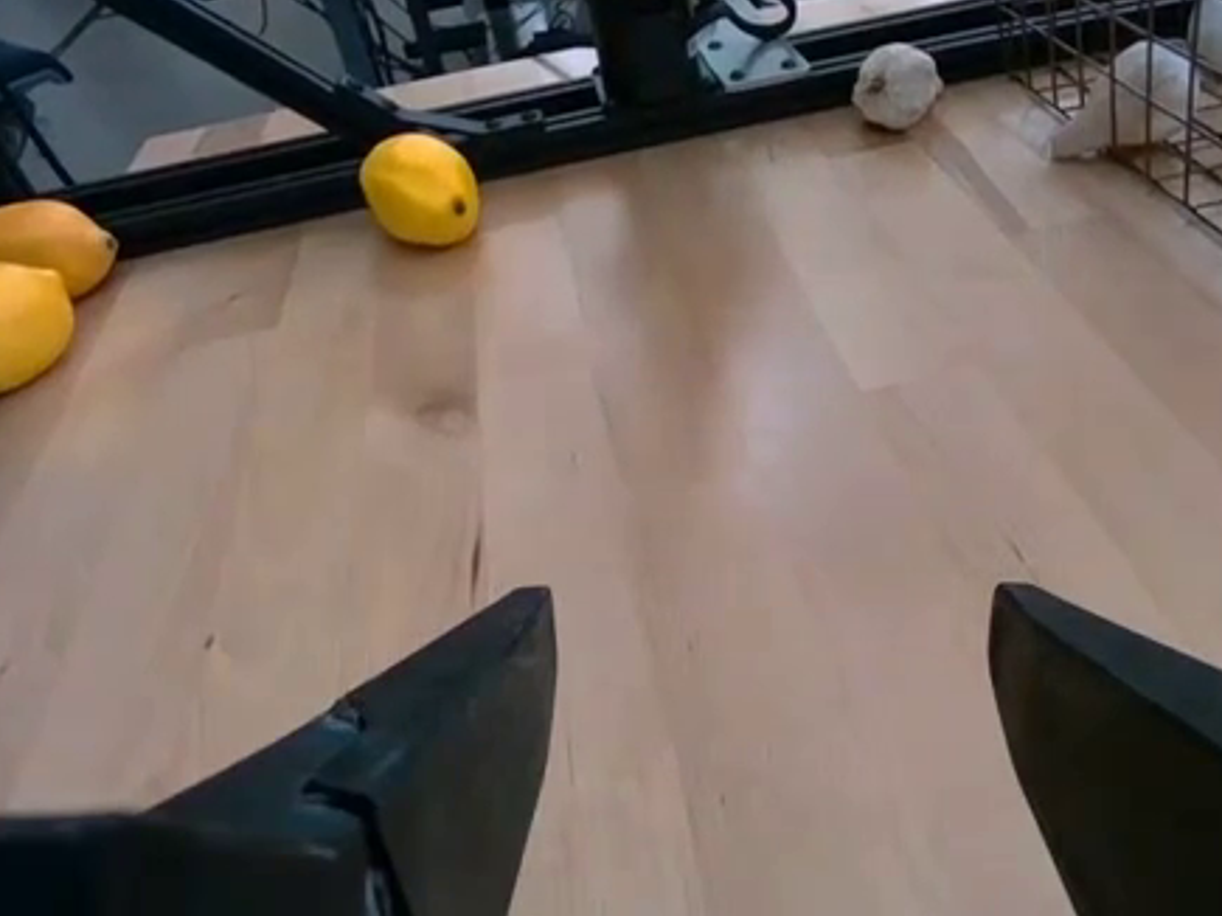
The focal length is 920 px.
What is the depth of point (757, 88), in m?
0.501
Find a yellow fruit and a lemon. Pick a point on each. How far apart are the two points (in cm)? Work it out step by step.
Yellow fruit: pixel (419, 186), depth: about 43.5 cm
Lemon: pixel (40, 234), depth: about 43.9 cm
Gap in the image plane: about 18.7 cm
Depth gap = 43.9 - 43.5 = 0.4 cm
Total distance = sqrt(gap in the image plane^2 + depth gap^2) = sqrt(18.7^2 + 0.4^2) = 18.7 cm
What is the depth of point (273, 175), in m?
0.516
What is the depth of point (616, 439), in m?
0.332
